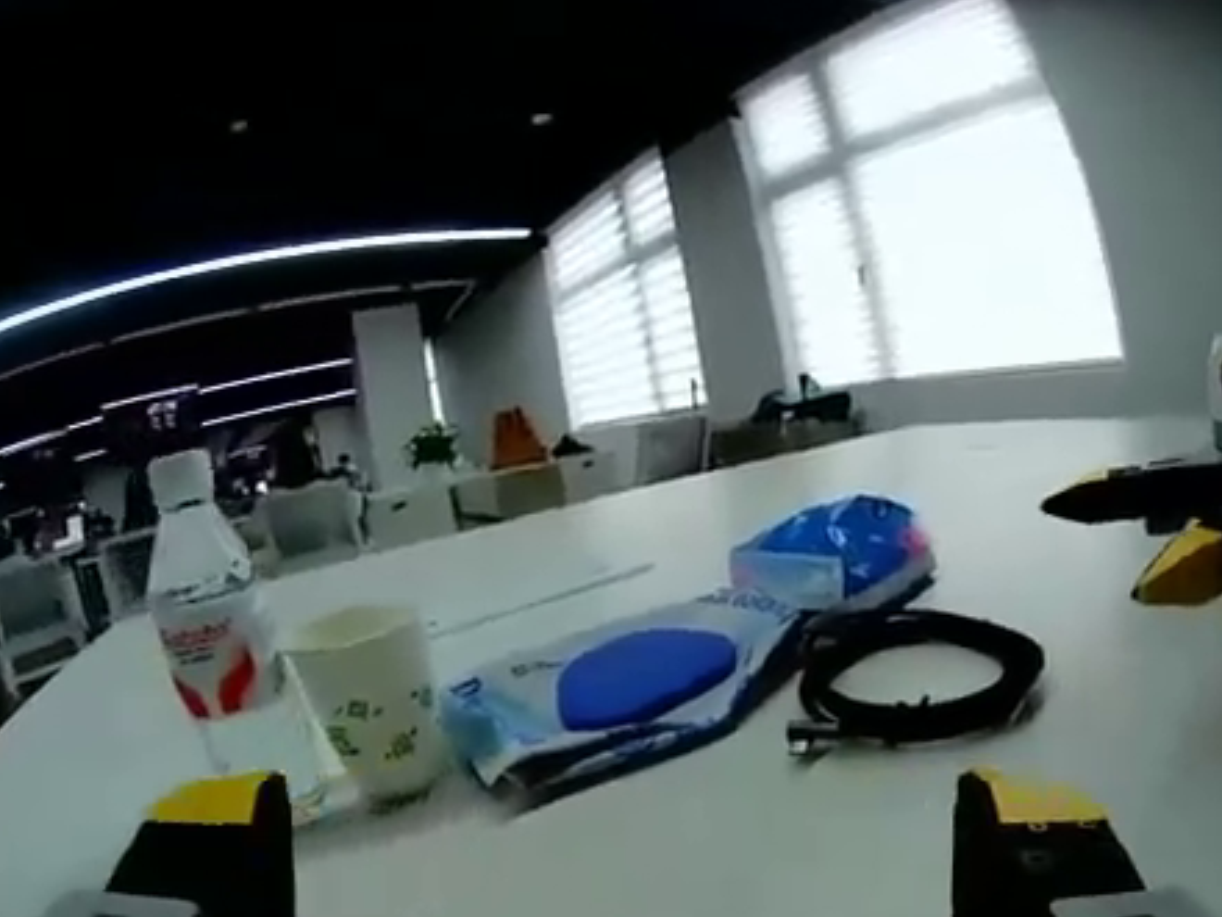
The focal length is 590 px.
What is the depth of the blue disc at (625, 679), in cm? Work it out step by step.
Real size ≈ 10.2 cm
Edge pixels: (556, 693), (736, 657)
Size in pixels = √((736 - 556)² + (693 - 657)²) = 184 px
Depth = focal length × real size / size in pixels = 590 × 10.2 / 184 = 32.7 cm
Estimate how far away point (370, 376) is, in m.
4.752
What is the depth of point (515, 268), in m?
5.092
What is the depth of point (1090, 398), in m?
1.686
